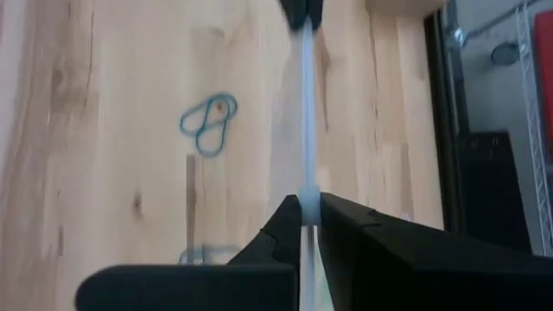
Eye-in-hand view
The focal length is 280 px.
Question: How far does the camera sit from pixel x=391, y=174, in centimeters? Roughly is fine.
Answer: approx. 39 cm

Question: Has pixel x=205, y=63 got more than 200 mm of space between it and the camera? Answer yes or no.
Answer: yes

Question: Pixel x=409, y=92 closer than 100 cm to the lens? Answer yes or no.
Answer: yes

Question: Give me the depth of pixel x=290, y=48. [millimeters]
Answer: approx. 372 mm

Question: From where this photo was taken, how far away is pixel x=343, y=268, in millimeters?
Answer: approx. 57 mm

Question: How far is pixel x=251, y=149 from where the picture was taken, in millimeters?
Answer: approx. 340 mm

